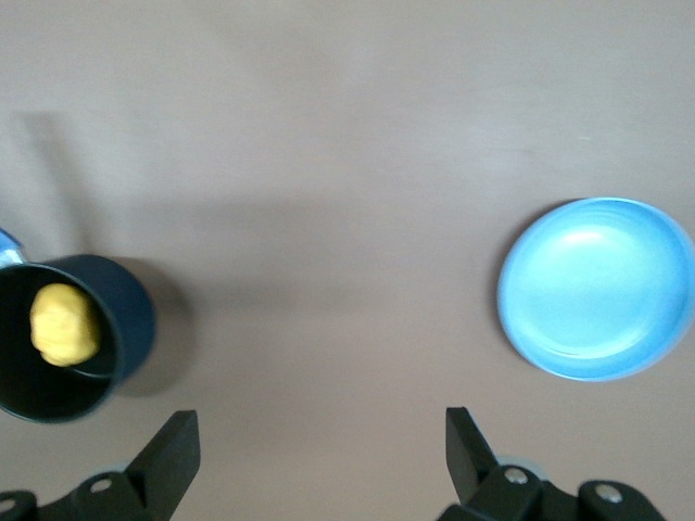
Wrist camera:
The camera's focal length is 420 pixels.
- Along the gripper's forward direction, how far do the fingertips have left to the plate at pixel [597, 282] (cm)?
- 27.9 centimetres
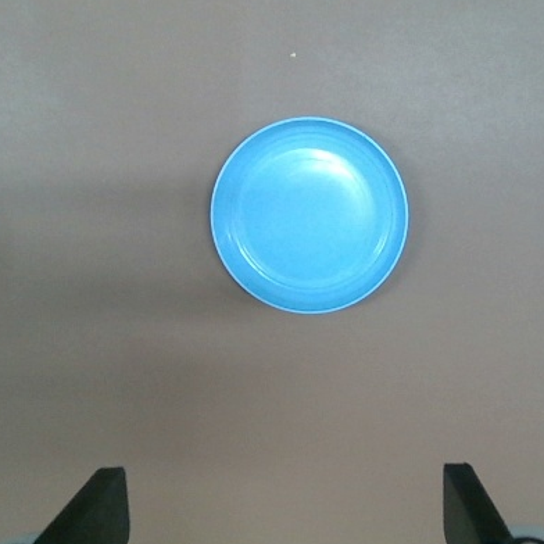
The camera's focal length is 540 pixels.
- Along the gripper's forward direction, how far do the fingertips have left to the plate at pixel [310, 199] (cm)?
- 39.4 centimetres
